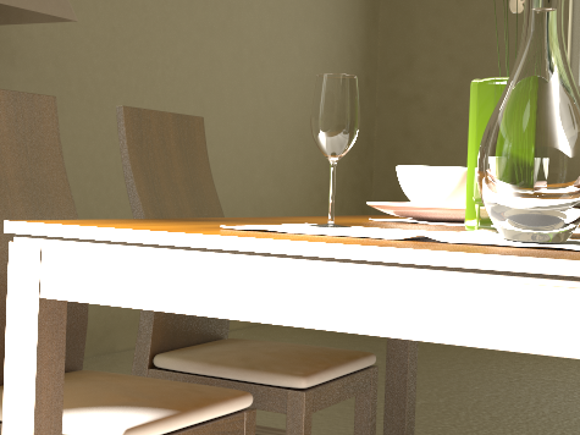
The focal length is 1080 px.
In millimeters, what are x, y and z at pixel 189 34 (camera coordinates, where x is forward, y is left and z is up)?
(5703, 530, 966)

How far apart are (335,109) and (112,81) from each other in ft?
12.1

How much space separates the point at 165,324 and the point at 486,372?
306cm

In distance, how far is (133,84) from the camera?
530 cm

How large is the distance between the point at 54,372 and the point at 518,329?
681 millimetres

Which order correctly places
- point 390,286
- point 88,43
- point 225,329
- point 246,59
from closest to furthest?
point 390,286 < point 225,329 < point 88,43 < point 246,59

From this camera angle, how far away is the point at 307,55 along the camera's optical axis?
6863mm

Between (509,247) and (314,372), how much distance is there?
0.98 meters

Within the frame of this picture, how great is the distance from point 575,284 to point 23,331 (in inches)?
30.0

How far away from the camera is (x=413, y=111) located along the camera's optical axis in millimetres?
7695

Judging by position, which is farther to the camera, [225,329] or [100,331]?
[100,331]

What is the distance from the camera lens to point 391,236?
1434mm

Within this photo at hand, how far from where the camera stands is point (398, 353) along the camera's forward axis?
2.68 m

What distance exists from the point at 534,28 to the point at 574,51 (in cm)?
612

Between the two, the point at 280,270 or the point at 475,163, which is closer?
the point at 280,270

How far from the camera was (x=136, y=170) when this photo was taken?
2.41 meters

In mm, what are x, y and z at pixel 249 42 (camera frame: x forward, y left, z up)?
(6242, 233, 1014)

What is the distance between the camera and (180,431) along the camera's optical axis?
5.93ft

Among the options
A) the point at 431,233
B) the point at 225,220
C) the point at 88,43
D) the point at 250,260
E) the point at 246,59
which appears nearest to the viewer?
the point at 250,260

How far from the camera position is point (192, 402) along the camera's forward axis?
1.87 metres

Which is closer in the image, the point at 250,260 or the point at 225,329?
the point at 250,260

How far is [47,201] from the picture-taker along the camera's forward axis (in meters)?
2.11

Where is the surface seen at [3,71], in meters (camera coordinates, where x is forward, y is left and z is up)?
(4.51, 1.20, 0.61)
